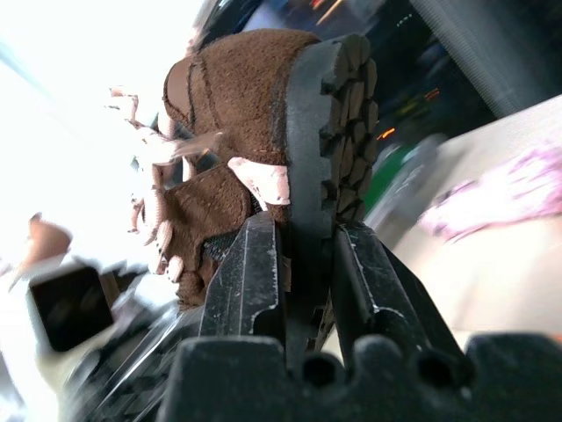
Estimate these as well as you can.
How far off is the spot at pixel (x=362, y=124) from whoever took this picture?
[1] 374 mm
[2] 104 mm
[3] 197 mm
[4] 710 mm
[2] 104 mm
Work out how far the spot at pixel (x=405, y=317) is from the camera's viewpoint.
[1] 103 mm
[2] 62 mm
[2] 62 mm
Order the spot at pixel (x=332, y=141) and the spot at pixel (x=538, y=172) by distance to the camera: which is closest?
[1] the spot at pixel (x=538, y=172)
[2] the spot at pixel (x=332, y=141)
[2] the spot at pixel (x=332, y=141)
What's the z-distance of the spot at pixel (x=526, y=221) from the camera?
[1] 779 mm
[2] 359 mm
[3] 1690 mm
[2] 359 mm
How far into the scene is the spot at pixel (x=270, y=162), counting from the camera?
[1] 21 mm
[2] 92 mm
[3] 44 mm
[2] 92 mm
